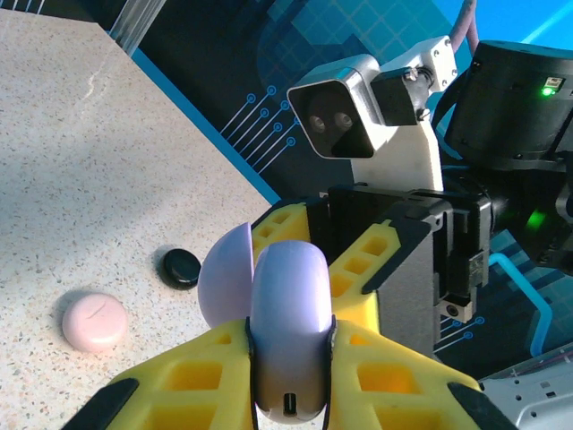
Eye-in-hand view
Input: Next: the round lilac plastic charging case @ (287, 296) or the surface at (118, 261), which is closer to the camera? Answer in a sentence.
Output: Between the round lilac plastic charging case @ (287, 296) and the surface at (118, 261), the lens is nearest to the round lilac plastic charging case @ (287, 296).
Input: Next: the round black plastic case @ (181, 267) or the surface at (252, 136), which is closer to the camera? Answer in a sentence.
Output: Between the round black plastic case @ (181, 267) and the surface at (252, 136), the lens is nearest to the round black plastic case @ (181, 267).
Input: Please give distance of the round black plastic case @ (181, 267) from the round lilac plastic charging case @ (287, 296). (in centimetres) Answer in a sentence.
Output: The round black plastic case @ (181, 267) and the round lilac plastic charging case @ (287, 296) sit about 32.3 centimetres from each other.
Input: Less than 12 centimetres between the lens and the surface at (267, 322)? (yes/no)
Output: yes
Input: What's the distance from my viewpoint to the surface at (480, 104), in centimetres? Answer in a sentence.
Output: The estimated depth of the surface at (480, 104) from the camera is 18.6 centimetres.
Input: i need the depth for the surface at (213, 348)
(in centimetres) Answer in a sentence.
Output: The camera is separated from the surface at (213, 348) by 7.4 centimetres.
